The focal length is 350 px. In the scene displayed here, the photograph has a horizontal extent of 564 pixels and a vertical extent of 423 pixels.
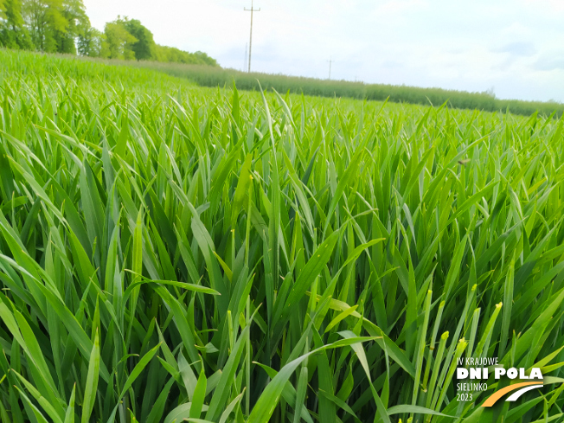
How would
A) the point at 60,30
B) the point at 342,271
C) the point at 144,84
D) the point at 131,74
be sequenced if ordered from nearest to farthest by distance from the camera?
the point at 342,271 < the point at 144,84 < the point at 131,74 < the point at 60,30

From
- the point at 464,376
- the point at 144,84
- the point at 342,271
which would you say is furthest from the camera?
the point at 144,84

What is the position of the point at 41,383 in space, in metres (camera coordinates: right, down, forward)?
(-0.21, 0.15, 0.31)

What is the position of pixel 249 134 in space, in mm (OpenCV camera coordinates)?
(-62, -147, 674)

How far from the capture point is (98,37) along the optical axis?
35.0 m

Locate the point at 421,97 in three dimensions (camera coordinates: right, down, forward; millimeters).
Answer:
(5468, -4469, 13867)

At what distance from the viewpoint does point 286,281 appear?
1.15 feet

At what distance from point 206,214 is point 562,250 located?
434mm

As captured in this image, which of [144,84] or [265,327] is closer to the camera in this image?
[265,327]

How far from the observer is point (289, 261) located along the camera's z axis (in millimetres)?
414

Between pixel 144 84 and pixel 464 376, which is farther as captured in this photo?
pixel 144 84

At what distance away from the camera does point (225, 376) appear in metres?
0.27

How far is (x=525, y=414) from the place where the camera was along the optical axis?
39 cm

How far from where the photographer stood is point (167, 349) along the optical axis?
34cm

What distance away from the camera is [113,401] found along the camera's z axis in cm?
36

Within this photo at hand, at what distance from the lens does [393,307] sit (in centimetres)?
43

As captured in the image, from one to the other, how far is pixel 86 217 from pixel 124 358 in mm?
191

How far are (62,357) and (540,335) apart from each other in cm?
48

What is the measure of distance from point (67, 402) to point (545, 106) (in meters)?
15.8

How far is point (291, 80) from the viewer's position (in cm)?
1437

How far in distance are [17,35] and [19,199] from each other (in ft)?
110

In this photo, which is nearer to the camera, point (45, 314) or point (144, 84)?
point (45, 314)

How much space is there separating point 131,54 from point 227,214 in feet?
156
